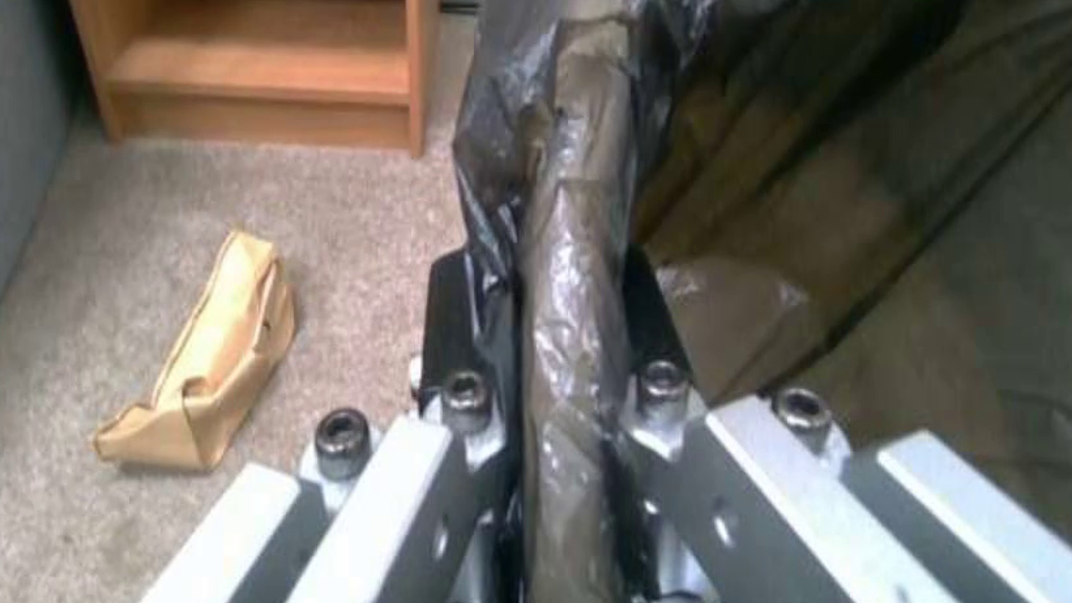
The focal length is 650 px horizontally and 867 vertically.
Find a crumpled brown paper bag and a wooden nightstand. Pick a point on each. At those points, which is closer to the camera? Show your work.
Crumpled brown paper bag: pixel (208, 355), depth ≈ 52.4 cm
Wooden nightstand: pixel (239, 3), depth ≈ 88.6 cm
Depths: 52.4 < 88.6
Closer: crumpled brown paper bag
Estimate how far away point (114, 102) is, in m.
0.781
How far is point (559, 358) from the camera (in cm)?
10.2
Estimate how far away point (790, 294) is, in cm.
20.8
